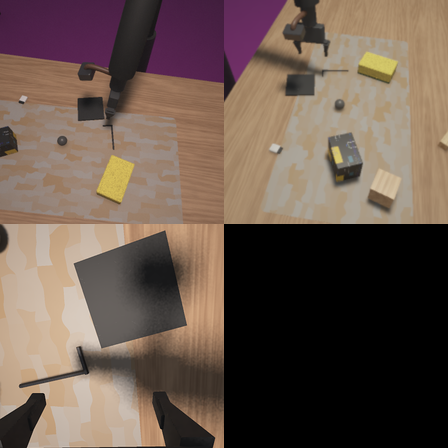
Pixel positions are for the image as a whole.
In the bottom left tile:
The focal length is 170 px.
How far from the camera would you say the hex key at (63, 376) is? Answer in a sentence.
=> The hex key at (63, 376) appears at a camera distance of 19.1 cm.
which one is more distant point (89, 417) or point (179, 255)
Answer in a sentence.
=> Between point (89, 417) and point (179, 255), the one lying at greater depth is point (89, 417).
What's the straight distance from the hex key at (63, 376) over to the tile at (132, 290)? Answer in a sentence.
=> Between the hex key at (63, 376) and the tile at (132, 290), the distance is 11.7 cm.
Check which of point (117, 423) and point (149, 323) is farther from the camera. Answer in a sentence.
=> Seen from the camera, of point (117, 423) and point (149, 323) the further one is point (117, 423).
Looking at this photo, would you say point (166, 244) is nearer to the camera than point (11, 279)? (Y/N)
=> Y
